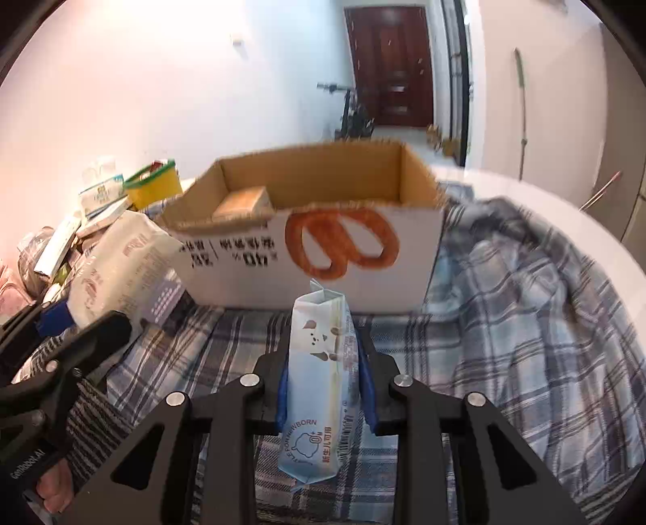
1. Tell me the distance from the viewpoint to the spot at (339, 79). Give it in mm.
Approximately 2378 millimetres
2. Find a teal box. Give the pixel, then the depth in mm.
No teal box visible
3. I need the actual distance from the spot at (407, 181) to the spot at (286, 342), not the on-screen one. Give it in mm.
Approximately 186 millimetres
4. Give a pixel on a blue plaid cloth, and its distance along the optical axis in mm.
(525, 315), 144 millimetres
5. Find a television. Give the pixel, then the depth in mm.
Not in this picture
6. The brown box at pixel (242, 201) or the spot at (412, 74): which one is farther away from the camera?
The spot at (412, 74)
